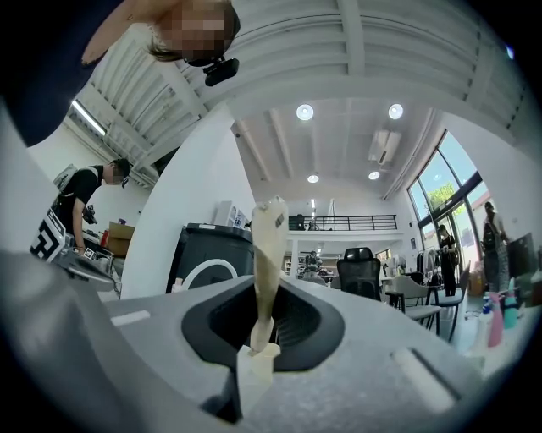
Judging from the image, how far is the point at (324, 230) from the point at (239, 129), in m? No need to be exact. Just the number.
5.47

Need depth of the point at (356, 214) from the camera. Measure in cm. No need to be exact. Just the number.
525

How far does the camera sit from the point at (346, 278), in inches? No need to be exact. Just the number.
49

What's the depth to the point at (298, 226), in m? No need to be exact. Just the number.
5.96

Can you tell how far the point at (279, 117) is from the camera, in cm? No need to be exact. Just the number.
405

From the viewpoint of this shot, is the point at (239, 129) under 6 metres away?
Yes

